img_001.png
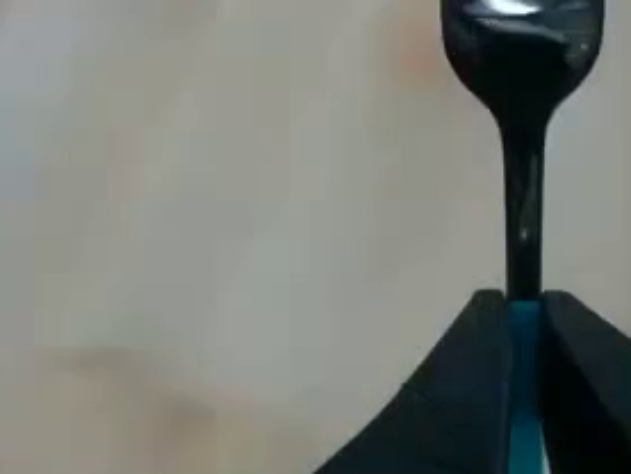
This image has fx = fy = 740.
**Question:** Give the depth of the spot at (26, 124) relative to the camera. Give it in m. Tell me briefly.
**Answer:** Depth: 0.19 m.

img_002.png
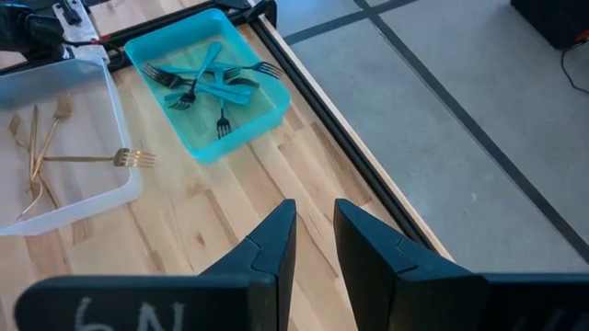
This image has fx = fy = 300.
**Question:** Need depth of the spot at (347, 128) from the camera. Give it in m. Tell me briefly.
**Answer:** Roughly 0.53 m.

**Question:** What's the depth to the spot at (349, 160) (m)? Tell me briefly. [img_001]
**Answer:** Roughly 0.18 m from the viewpoint.

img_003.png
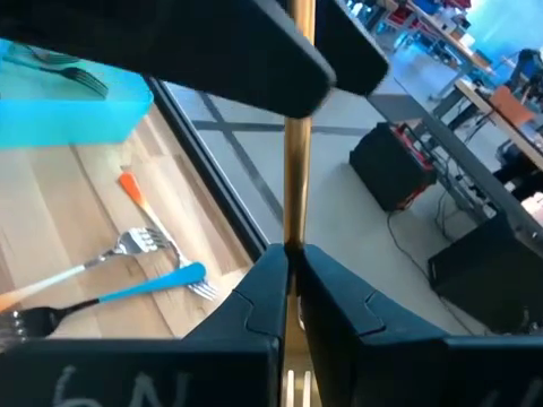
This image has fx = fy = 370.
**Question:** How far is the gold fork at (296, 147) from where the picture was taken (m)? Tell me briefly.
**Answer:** Around 0.09 m.

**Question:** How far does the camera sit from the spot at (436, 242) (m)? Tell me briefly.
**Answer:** Close to 2.63 m.

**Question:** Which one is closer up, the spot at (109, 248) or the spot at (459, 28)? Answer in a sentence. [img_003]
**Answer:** The spot at (109, 248) is the nearer one.

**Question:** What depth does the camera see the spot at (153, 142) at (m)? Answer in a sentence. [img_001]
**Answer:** It's roughly 0.19 m from the lens.

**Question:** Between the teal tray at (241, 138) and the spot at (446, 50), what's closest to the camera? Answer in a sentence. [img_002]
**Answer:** The teal tray at (241, 138) is the nearer one.

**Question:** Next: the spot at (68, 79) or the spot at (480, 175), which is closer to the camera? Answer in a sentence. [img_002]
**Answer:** That's the spot at (68, 79).

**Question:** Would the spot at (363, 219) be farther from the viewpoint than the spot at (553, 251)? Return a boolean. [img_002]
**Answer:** false

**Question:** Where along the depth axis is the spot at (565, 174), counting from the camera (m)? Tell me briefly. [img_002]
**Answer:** About 1.54 m.

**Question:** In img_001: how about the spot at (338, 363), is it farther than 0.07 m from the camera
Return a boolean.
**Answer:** true

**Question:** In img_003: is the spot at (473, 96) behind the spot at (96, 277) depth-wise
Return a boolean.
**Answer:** true

